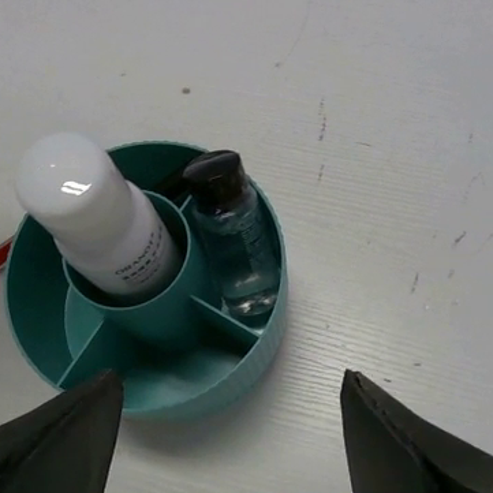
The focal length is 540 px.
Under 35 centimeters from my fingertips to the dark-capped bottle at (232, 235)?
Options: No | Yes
Yes
